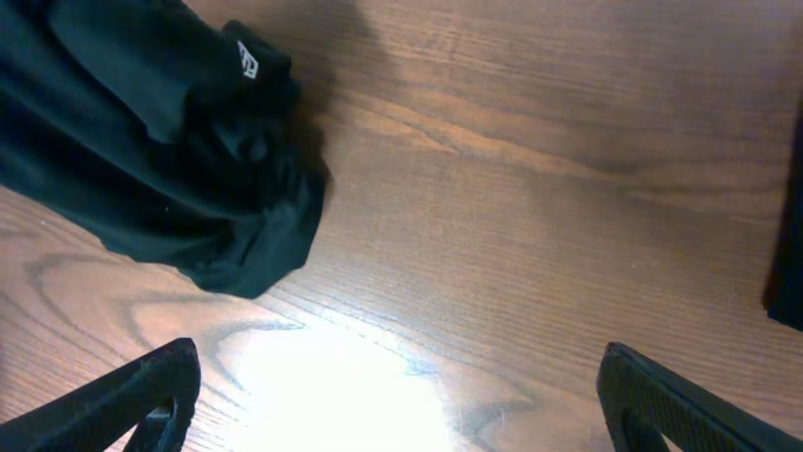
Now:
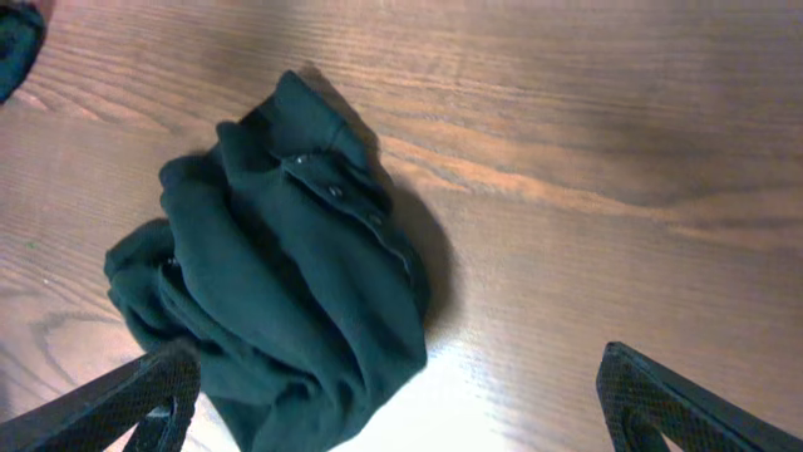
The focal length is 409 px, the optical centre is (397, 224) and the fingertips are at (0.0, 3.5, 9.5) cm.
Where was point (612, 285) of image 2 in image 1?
[578, 238]
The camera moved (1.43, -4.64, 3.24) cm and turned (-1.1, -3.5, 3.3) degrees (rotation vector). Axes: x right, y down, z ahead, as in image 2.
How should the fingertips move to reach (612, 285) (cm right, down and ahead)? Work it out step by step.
Same point in image 1: (578, 238)
Lens distortion: small
Corrected for the turn = (578, 238) rotated by (1.1, 3.5, -3.3) degrees = (609, 219)
Parallax in y = 219 - 285 = -66 px
Pixels from centre = 219 - 224 = -5 px
Depth = (focal length * move down - pixels from centre * move ahead) / parallax = (409 * (-4.64) - (-5) * 3.24) / (-66) = (-1897.76 - (-16.2)) / (-66) = -1881.56 / (-66) = 28.5 cm
Right of the camera = (x - centre x) * depth / focal length = (612 - 397) * 28.5 / 409 = 15.0 cm
Down from the camera = (y - centre y) * depth / focal length = (285 - 224) * 28.5 / 409 = 4.3 cm
Offset = (right, down, depth) - fingertips = (15.0, 4.3, 28.5) - (0.0, 3.5, 9.5) = (15.0, 0.8, 19.0) cm
Between the fingers? no
